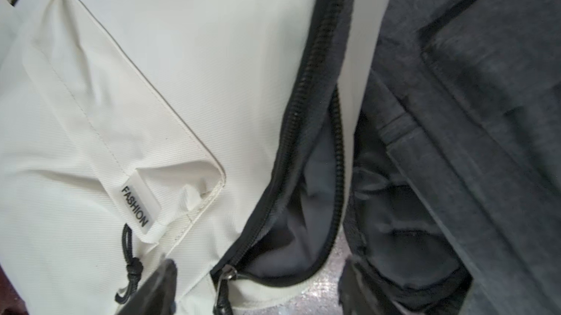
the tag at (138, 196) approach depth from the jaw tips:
6 cm
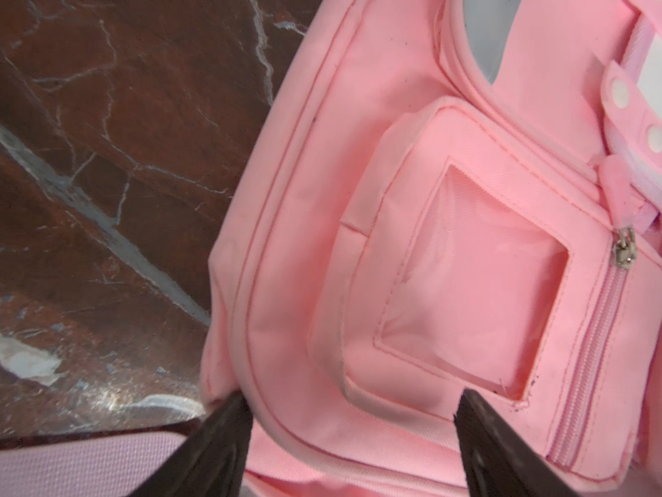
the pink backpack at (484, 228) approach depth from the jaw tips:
4 cm
